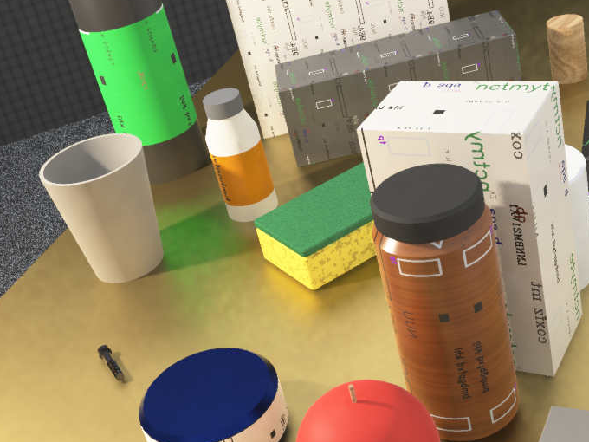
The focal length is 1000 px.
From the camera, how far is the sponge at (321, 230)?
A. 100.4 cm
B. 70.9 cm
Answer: B.
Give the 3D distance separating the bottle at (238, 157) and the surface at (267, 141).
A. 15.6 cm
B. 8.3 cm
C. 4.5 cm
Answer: A.
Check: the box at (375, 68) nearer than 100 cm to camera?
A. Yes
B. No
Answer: A.
